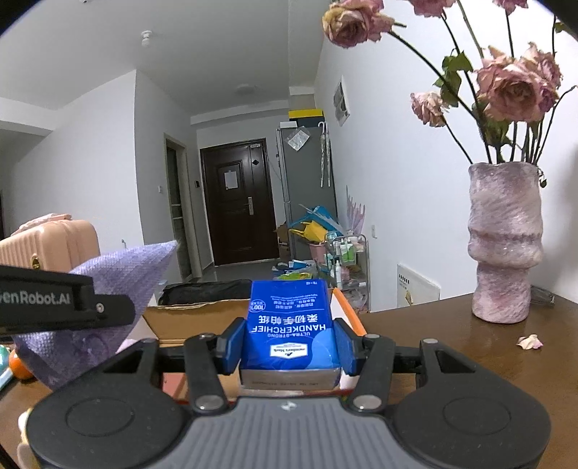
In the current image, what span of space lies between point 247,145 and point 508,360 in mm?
4720

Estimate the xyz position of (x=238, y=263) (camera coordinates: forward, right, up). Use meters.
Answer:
(4.795, -0.925, -0.059)

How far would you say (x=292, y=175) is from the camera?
9.151 feet

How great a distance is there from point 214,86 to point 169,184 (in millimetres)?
1519

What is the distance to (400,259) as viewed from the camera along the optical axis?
1305mm

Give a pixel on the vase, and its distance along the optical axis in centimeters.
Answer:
(504, 245), 28.5 centimeters

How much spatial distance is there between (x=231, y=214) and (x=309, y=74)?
8.791 ft

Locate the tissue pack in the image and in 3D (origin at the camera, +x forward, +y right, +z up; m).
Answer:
(289, 325), at (0.140, 0.000, -0.034)

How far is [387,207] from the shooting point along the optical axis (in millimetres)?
1411

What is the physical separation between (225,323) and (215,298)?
780 mm

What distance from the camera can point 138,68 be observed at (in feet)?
6.641

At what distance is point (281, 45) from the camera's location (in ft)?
7.264

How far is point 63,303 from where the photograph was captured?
2.70 inches

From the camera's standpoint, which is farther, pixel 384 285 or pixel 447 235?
pixel 384 285

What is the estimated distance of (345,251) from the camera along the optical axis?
1781mm

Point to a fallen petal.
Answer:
(529, 341)

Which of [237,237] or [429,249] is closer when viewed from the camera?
[429,249]

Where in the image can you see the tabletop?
(452, 343)

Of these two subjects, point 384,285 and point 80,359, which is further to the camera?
point 384,285

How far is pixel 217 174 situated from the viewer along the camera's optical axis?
442.1cm

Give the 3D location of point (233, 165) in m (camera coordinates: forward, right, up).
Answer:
(4.402, -0.986, 1.641)

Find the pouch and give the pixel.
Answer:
(119, 289)
